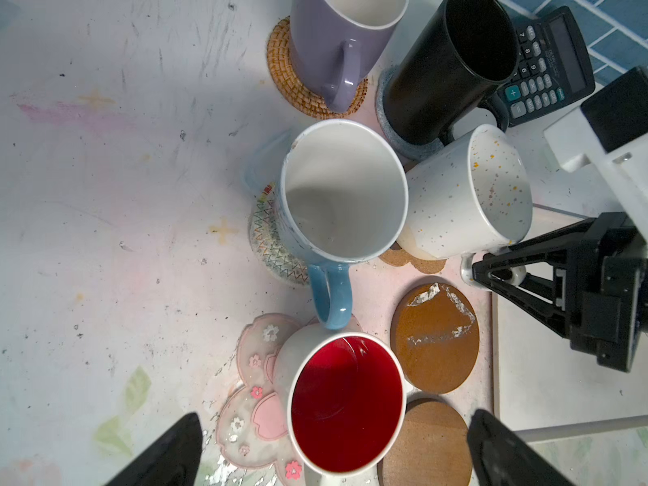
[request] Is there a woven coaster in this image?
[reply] Yes
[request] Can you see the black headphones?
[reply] No
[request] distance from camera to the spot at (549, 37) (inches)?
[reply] ~15.0 inches
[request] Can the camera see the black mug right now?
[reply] Yes
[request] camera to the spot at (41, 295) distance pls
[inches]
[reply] ~8.0 inches
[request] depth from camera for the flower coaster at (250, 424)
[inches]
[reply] ~8.9 inches
